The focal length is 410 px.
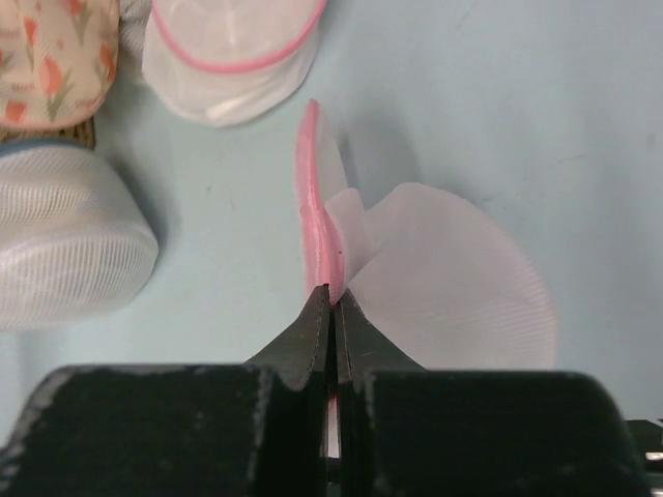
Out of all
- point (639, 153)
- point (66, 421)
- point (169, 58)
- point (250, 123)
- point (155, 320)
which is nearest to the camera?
point (66, 421)

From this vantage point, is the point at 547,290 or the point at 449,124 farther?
the point at 449,124

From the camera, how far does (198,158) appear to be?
41.5cm

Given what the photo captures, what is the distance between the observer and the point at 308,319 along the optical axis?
10.9 centimetres

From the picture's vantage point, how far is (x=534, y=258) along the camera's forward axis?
0.283m

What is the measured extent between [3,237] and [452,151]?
36.7 cm

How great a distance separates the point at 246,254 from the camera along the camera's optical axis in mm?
388

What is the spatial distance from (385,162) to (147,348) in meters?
0.327

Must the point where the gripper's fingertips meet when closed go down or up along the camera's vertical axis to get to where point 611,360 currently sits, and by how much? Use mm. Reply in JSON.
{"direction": "down", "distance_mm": 55}

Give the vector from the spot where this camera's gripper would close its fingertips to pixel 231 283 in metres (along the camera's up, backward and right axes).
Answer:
(-0.014, -0.246, -0.101)

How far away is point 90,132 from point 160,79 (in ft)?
0.566

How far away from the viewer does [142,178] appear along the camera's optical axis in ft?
1.476

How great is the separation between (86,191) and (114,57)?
13.5cm

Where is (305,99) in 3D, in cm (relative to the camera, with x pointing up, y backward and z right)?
(13.6, -36.2, -2.8)

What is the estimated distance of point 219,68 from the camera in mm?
319

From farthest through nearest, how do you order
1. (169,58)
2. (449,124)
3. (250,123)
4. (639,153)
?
(250,123)
(169,58)
(449,124)
(639,153)

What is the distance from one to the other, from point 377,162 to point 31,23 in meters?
0.325

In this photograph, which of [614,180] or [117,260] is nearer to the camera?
[614,180]

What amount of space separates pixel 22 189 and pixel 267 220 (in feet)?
0.716

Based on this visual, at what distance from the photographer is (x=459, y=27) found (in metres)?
0.306

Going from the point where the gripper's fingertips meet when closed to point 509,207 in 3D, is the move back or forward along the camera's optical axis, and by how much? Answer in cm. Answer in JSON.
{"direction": "forward", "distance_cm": 14.0}

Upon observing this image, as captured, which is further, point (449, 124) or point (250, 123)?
point (250, 123)

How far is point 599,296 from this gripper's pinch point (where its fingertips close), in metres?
0.211

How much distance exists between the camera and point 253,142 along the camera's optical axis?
38.6cm

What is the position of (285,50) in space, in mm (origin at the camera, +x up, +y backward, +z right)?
(157, -313, -40)

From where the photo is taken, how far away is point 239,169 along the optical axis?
1.288 ft

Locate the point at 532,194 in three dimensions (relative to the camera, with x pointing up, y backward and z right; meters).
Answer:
(0.040, -0.283, 0.138)
